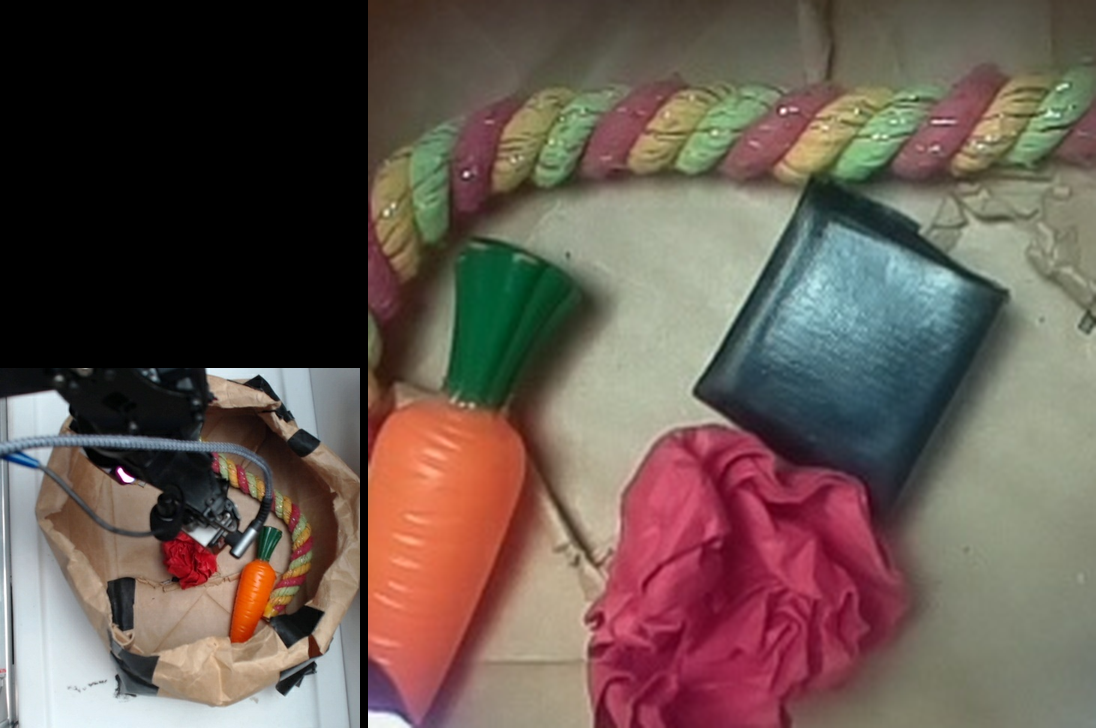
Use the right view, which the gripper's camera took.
(1) Tell me how far into the scene the red paper ball at (742, 600) sits, measured from the camera. Measure in centimetres.
Solution: That's 16.4 centimetres.
(2) what is distance of the toy carrot at (429, 519) to the camera
Measure in centimetres.
Solution: Estimated at 19.2 centimetres.
(3) Next, the distance between the toy carrot at (429, 519) and the red paper ball at (742, 600). Measure in centimetres.
Solution: I get 6.7 centimetres.
(4) As seen in the photo, which lies farther from the camera: pixel (628, 569) or pixel (992, 184)?
Solution: Pixel (992, 184) is further.
(5) Let me know the depth of pixel (628, 170). Measure in centimetres.
Solution: Close to 19.8 centimetres.
